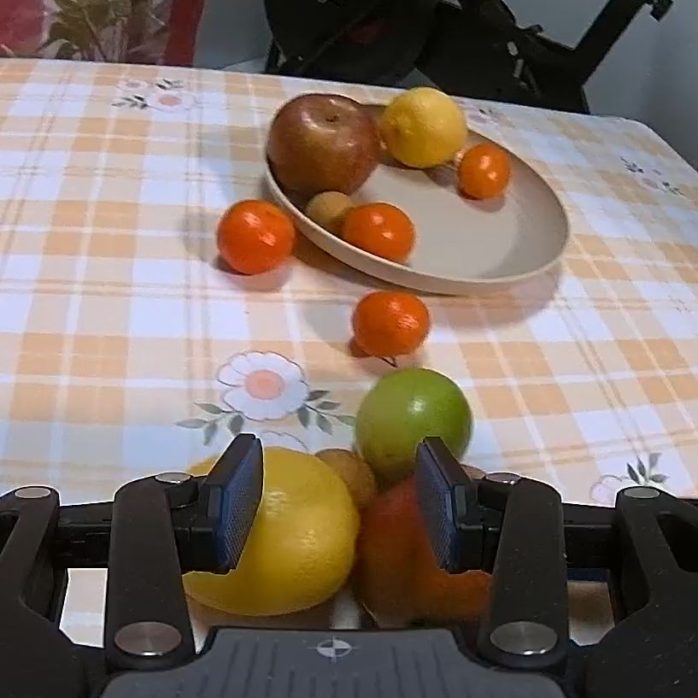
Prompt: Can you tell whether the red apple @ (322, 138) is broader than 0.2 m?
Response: No.

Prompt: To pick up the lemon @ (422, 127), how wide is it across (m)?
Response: 0.055

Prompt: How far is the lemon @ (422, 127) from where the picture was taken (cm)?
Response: 40.4

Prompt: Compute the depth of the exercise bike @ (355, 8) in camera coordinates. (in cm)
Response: 134.9

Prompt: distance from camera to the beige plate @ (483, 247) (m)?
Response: 0.386

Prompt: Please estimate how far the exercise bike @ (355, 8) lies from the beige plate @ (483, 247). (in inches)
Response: 45.4

